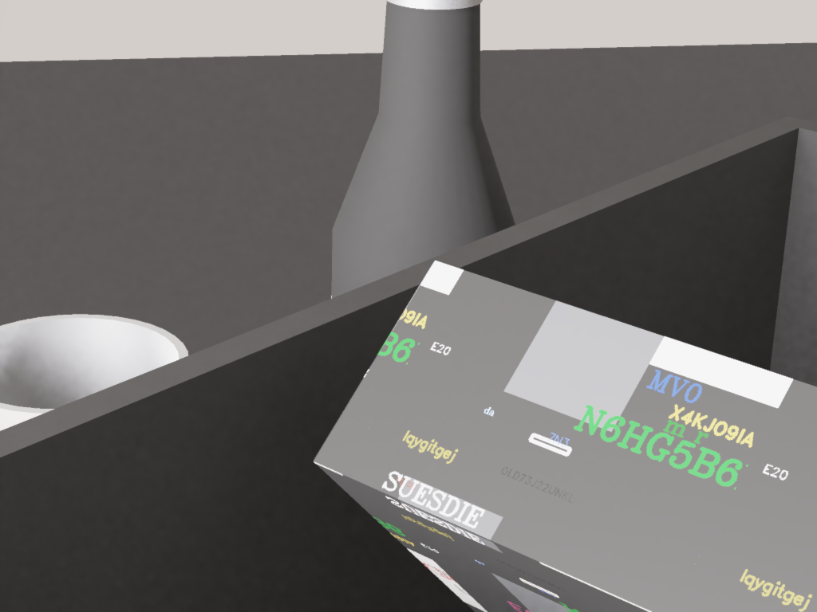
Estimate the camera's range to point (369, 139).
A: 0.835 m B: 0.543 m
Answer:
B
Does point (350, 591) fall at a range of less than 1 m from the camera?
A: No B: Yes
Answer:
B
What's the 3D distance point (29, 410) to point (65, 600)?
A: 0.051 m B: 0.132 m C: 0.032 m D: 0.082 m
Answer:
B
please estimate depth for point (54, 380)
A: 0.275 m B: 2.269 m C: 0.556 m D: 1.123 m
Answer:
C
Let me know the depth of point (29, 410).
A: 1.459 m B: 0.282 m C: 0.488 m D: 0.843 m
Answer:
C
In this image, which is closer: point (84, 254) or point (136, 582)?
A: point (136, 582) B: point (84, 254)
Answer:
A
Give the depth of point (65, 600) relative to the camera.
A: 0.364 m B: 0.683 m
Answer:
A
